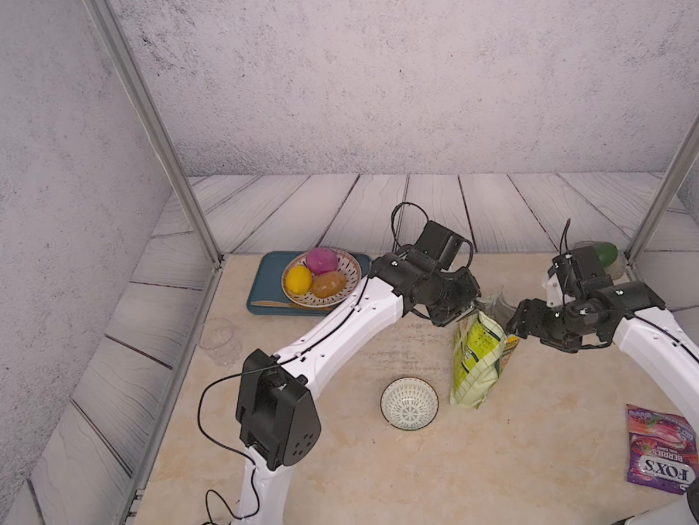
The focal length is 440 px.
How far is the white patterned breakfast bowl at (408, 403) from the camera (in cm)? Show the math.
True span ≈ 11.8 cm
Opposite edges: (388, 423), (429, 383)
Apparent span = √((429 − 388)² + (423 − 383)²) = 57 px
Depth = focal length × true span / apparent span = 440 × 11.8 / 57 = 91.1 cm
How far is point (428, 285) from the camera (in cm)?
63.6
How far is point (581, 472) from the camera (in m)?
0.86
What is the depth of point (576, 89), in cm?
92.4
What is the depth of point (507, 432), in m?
0.92
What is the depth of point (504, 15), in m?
0.82
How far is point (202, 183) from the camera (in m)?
1.09
